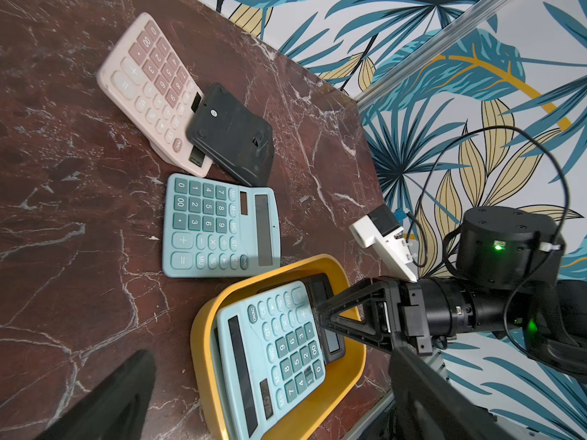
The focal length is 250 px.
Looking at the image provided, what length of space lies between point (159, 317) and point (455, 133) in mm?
783

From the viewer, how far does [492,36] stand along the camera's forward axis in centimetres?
64.5

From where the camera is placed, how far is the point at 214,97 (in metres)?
0.35

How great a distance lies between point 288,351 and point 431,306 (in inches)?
6.39

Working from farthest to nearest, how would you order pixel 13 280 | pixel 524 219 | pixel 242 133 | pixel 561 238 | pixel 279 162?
1. pixel 279 162
2. pixel 242 133
3. pixel 524 219
4. pixel 561 238
5. pixel 13 280

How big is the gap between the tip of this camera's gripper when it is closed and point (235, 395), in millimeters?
157

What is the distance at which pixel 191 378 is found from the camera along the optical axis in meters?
0.25

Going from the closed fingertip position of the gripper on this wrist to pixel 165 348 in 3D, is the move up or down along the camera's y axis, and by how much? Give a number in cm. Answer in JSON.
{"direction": "down", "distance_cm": 7.4}

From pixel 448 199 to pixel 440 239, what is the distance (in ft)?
0.33

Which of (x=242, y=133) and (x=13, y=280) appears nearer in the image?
(x=13, y=280)

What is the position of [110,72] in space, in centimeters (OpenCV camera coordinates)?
(-17.4, -13.1, 21.7)

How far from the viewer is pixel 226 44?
450 mm

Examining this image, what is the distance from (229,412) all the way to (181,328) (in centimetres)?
9.5

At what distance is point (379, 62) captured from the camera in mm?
746

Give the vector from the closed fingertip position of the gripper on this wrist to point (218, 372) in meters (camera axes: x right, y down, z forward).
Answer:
(-0.061, 0.081, 0.126)

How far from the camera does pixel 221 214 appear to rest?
1.024 feet

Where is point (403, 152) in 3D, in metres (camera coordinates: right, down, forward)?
(0.329, -0.192, 0.784)

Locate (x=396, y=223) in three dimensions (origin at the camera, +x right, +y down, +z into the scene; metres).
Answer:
(0.113, 0.004, 0.288)

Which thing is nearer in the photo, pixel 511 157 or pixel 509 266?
pixel 509 266

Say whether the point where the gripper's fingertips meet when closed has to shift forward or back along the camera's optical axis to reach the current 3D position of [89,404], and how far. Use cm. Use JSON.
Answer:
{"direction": "back", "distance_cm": 3.3}

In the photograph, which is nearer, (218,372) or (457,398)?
(457,398)

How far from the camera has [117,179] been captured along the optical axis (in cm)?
25.6

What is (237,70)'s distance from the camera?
451mm

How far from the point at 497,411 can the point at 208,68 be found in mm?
935

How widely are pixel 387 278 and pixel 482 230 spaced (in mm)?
101

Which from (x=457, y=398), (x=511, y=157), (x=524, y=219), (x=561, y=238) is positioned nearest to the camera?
(x=457, y=398)

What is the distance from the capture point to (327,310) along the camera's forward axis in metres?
0.28
